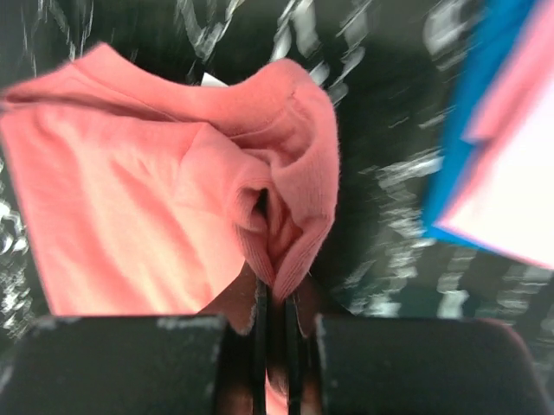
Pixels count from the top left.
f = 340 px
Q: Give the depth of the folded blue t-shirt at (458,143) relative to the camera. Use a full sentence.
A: From where the picture was taken, the folded blue t-shirt at (458,143) is about 228 mm away.
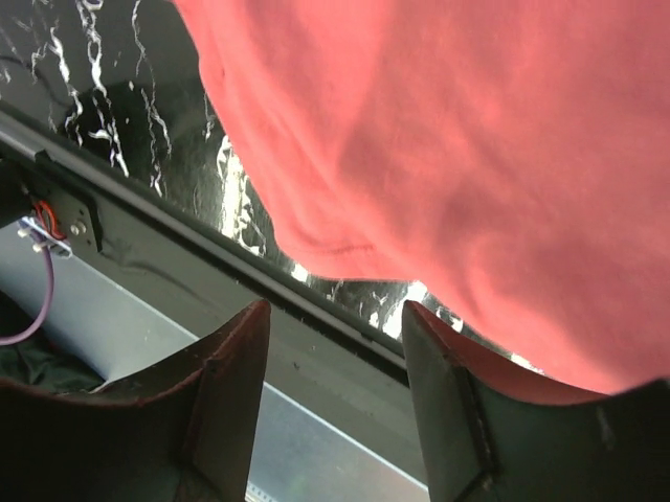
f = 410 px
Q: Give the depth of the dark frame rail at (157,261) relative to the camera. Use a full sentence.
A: From where the picture was taken, the dark frame rail at (157,261) is about 376 mm away.
